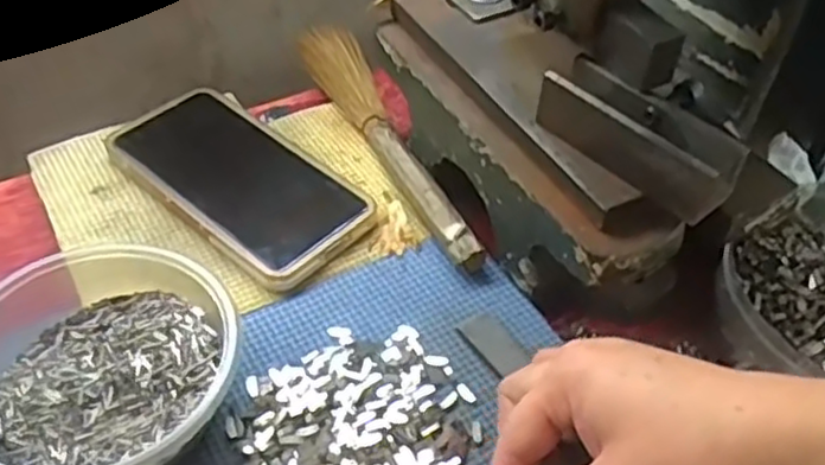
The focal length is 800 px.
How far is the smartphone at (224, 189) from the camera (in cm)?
44.6
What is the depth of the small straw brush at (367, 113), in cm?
47.6
